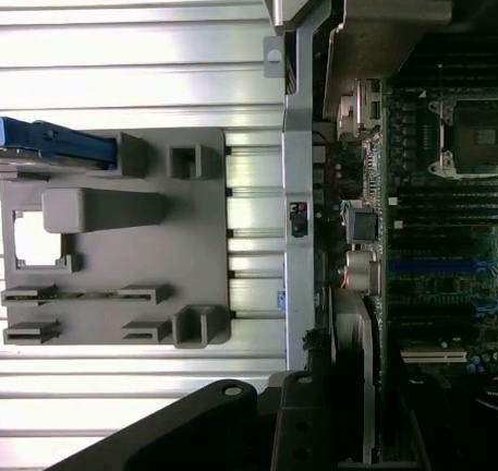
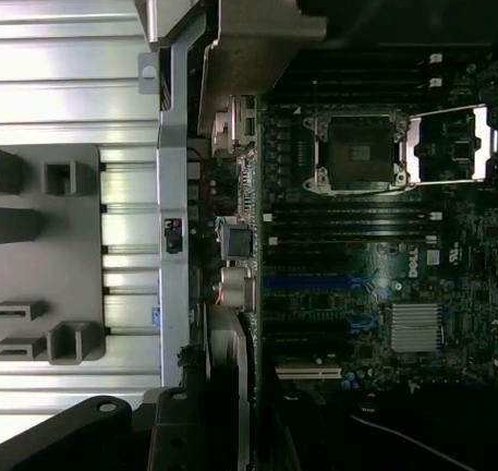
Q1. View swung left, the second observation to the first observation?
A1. Yes.

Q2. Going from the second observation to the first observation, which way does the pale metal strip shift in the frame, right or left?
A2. Right.

